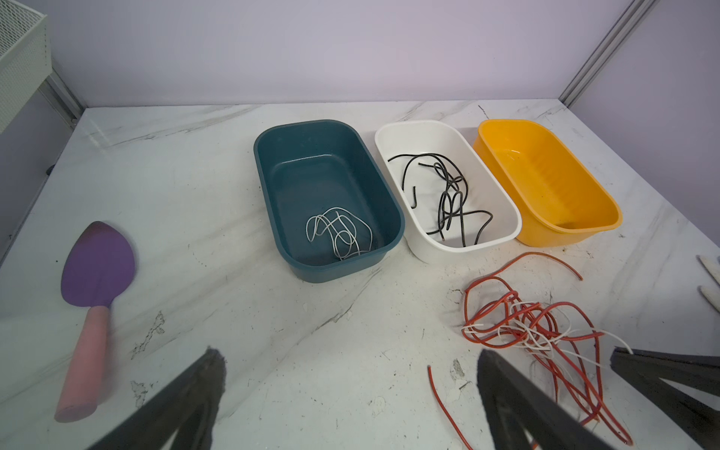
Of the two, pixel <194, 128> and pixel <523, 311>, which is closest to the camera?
Pixel <523, 311>.
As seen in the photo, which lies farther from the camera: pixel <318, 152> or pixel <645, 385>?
Pixel <318, 152>.
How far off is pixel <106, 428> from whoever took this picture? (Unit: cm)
Around 23.4 cm.
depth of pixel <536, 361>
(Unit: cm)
Around 31.4 cm.
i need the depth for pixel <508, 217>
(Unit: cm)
Around 36.7 cm.
